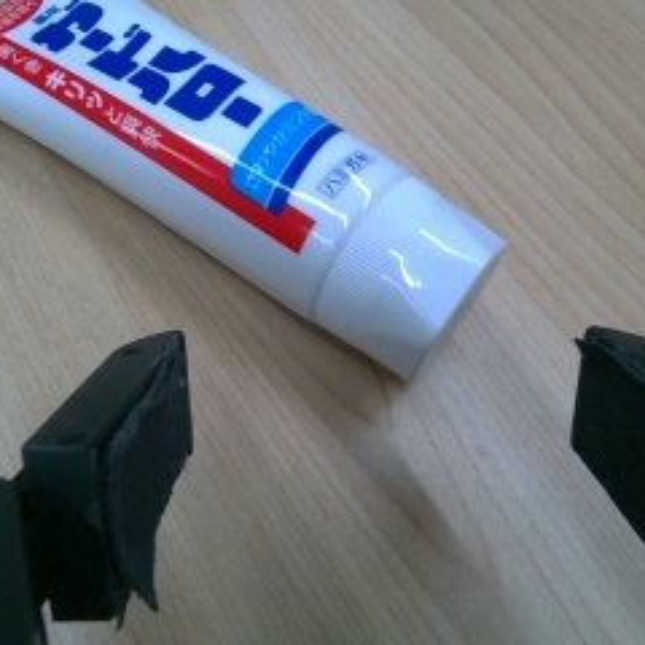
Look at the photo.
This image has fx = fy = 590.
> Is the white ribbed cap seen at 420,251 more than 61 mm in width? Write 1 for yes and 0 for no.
0
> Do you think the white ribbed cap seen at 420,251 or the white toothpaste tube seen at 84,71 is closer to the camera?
The white ribbed cap.
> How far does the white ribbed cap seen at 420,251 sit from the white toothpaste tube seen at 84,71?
9.1 cm.
